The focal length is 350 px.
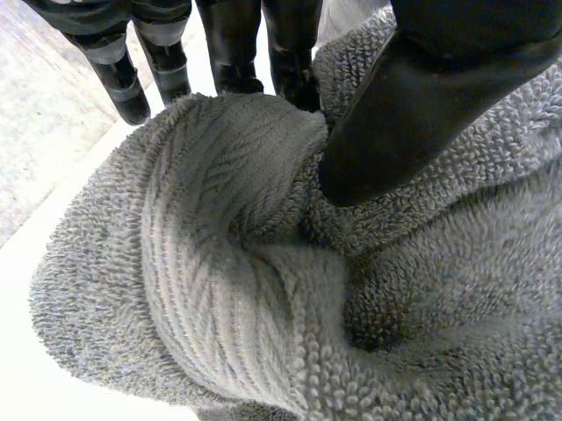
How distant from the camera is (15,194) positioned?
0.511m

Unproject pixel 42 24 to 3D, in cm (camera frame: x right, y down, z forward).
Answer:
(-34.7, -27.5, 49.6)

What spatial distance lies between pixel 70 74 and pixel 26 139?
120mm

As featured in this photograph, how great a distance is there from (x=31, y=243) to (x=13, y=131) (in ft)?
0.565

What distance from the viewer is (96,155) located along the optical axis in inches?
21.33

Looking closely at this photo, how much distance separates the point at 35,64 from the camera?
0.499 meters

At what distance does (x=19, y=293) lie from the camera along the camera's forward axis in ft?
1.263

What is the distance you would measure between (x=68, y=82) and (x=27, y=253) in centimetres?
27.0

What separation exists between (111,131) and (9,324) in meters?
0.335

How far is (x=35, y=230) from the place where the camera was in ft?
1.582

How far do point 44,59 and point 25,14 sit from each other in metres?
0.057

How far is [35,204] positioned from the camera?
1.737 feet

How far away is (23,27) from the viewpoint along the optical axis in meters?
0.482

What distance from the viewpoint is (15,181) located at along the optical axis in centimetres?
50.8

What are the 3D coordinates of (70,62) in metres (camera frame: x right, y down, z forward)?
(-0.326, -0.233, 0.527)

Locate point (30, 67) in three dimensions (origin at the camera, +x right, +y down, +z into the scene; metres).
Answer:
(-0.364, -0.212, 0.495)

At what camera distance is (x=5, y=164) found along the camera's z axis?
497 mm
